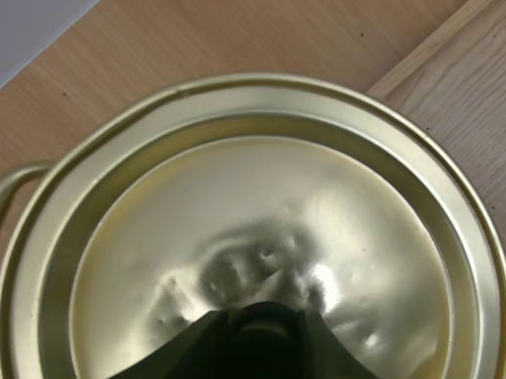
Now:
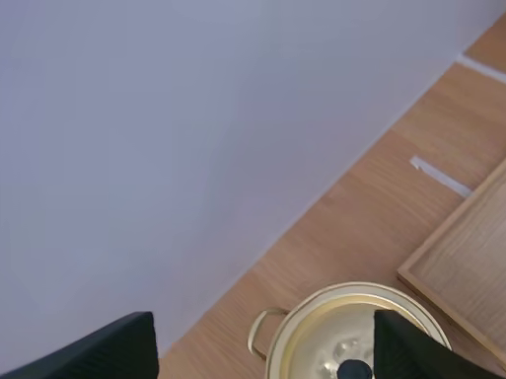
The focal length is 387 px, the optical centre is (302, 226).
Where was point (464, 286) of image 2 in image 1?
[502, 210]
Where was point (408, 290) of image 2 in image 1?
hidden
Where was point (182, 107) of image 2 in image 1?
out of view
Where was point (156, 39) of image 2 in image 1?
out of view
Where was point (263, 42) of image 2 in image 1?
out of view
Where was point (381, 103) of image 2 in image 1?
out of view
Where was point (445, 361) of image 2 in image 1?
on the gripper
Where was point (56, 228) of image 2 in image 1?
out of view
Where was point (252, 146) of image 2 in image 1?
out of view
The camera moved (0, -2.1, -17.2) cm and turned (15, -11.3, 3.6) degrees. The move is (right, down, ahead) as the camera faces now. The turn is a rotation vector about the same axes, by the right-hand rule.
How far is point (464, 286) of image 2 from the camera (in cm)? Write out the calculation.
Same point in image 1: (502, 210)
Lens distortion: small
With the camera's turn undone = (502, 210) rotated by (-15, 11.3, -3.6) degrees = (619, 300)
Disparity in x = 619 - 464 = 155 px
Pixels from centre = 619 - 302 = 317 px
Depth = (focal length · move right - pixels from centre · move ahead) / disparity = (387 · 0 - 317 · (-17.2)) / 155 = (0 - (-5452.4)) / 155 = 5452.4 / 155 = 35.2 cm
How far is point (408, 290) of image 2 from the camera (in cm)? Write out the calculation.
Same point in image 1: hidden, so can't triangulate
Depth by eye ≈ 36.6 cm
